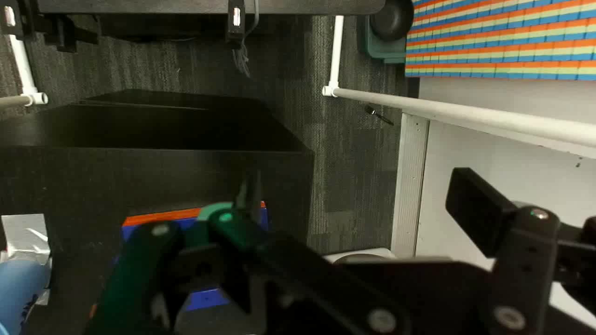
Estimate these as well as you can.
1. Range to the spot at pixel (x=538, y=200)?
Approximately 97.1 cm
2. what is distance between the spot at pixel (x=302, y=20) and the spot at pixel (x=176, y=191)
Approximately 101.3 cm
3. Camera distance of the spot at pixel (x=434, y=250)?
Approximately 150.1 cm
